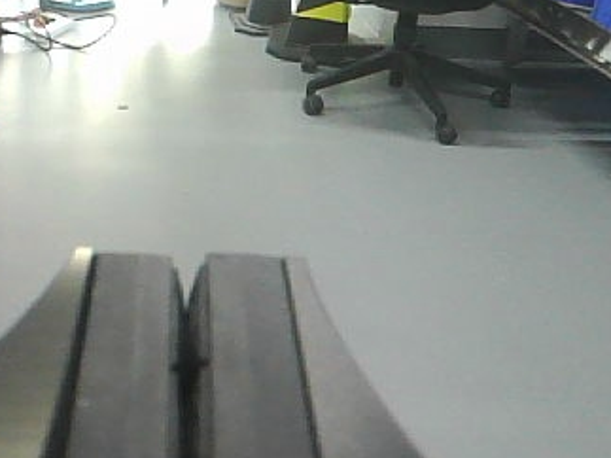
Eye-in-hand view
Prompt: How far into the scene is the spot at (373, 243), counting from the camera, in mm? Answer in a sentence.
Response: The spot at (373, 243) appears at a camera distance of 1985 mm.

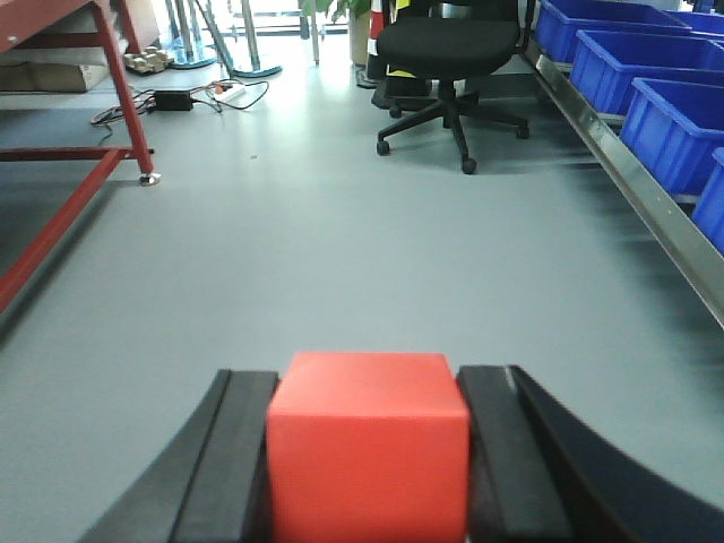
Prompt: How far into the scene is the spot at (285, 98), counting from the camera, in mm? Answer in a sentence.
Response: The spot at (285, 98) appears at a camera distance of 2794 mm.

